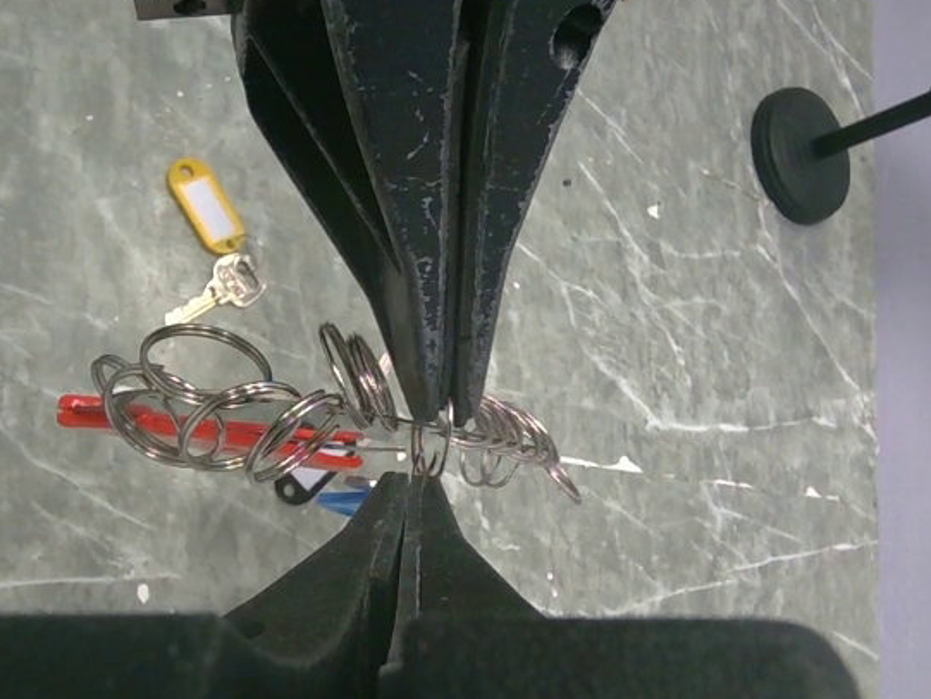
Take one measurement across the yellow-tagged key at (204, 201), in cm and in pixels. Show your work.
Actual span ≈ 5.0 cm
Opposite edges: (179, 160), (234, 251)
Span in the image = √((234 - 179)² + (251 - 160)²) = 106 px
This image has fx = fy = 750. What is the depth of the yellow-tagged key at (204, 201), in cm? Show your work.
Depth = focal length · actual span / span in the image = 750 · 5.0 / 106 = 35.4 cm
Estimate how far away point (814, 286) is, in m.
0.602
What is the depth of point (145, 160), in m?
0.347
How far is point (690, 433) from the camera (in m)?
0.513
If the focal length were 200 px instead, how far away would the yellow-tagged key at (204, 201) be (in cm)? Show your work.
Depth = focal length · actual span / span in the image = 200 · 5.0 / 106 = 9.4 cm
